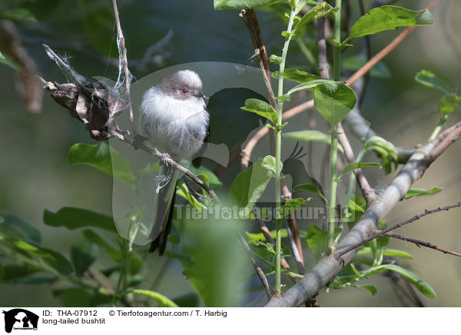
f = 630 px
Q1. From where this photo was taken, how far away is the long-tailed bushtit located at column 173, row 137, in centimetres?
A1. 48 centimetres

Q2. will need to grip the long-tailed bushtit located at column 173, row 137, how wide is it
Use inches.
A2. 2 inches

